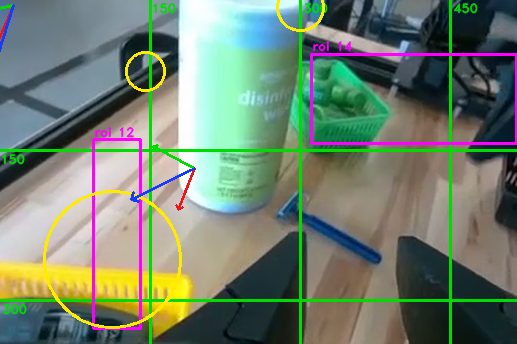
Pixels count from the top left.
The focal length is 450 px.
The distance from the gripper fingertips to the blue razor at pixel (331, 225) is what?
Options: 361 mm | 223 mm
361 mm
